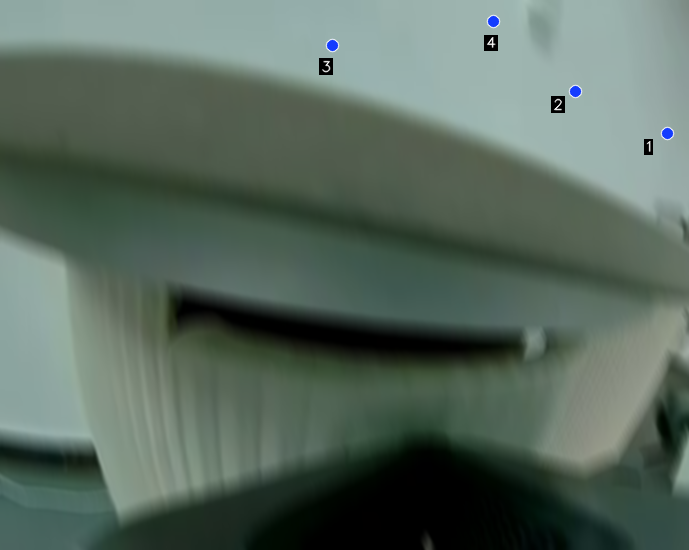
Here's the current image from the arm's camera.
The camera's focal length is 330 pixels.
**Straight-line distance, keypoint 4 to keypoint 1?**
~108.0 centimeters

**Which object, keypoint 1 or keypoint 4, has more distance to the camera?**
Keypoint 1 is deeper.

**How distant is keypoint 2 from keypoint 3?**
That's roughly 72.5 centimeters.

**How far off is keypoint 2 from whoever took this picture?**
Somewhere near 75.8 centimeters.

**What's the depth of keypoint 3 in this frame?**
I'd say 58.0 centimeters.

